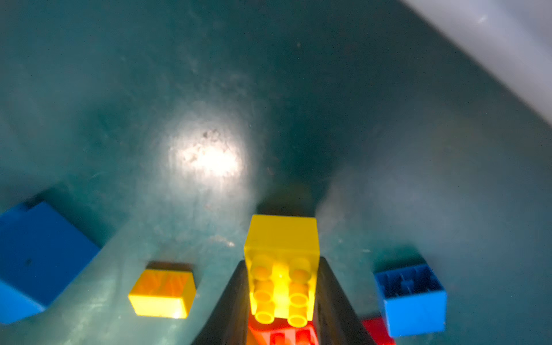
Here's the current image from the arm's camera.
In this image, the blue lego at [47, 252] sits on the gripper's left.
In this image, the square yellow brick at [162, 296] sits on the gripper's left.
